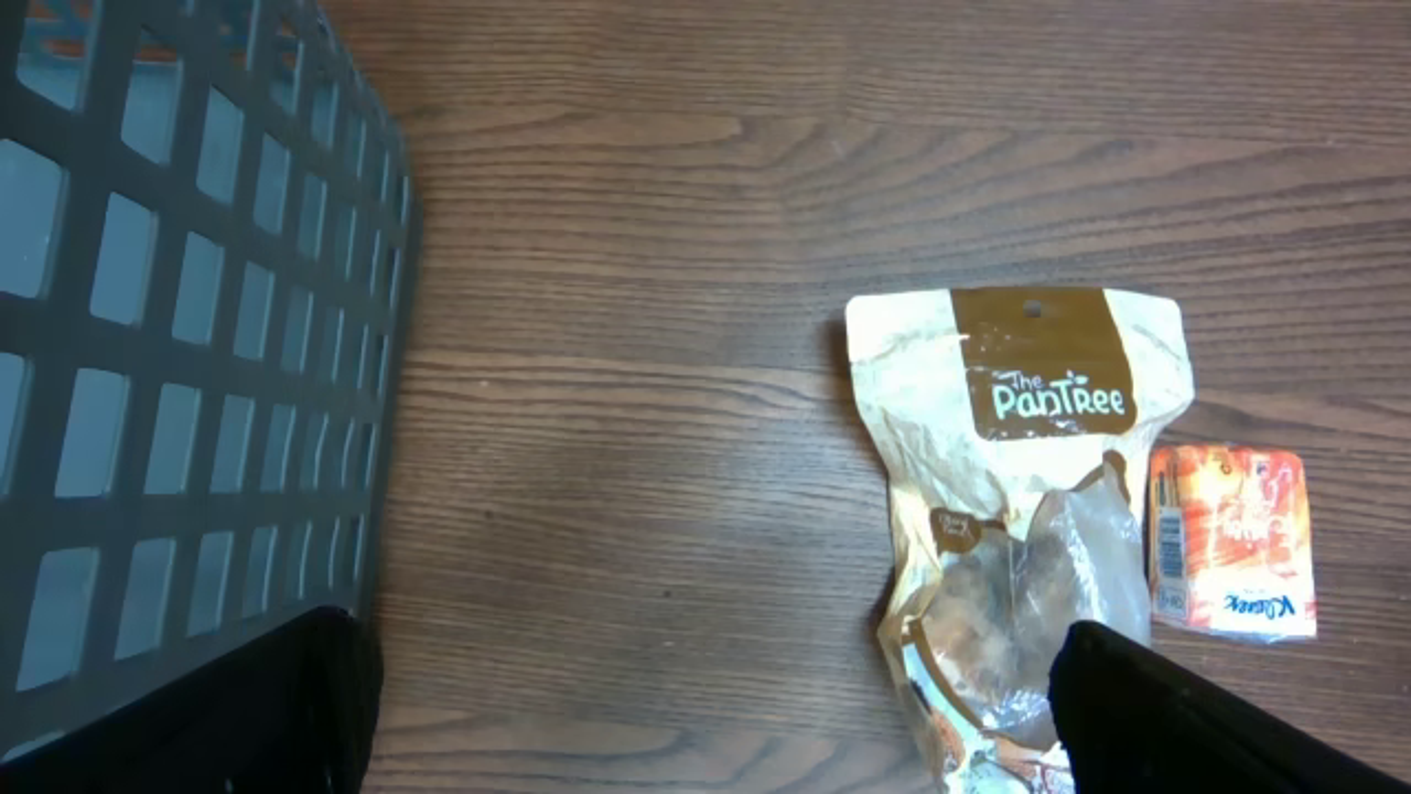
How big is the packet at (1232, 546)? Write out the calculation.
Actual size ≈ 7.6 cm
Opposite edges: (1232, 448), (1232, 636)
Size in the image = 636 - 448 = 188 px
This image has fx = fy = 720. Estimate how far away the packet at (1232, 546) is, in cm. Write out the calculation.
Depth = focal length × actual size / size in the image = 720 × 7.6 / 188 = 29.1 cm
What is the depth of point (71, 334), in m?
0.137
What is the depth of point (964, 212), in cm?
33.8
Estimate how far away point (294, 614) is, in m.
0.242
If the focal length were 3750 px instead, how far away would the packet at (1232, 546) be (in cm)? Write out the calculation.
Depth = focal length × actual size / size in the image = 3750 × 7.6 / 188 = 151.6 cm
